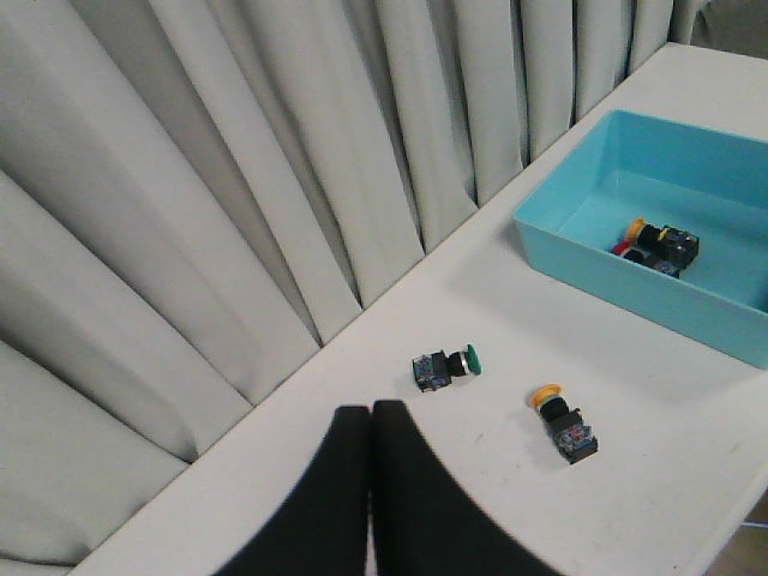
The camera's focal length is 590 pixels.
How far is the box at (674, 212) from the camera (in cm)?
74.1
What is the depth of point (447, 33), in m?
0.692
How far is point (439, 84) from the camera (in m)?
0.693
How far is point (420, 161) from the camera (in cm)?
73.7
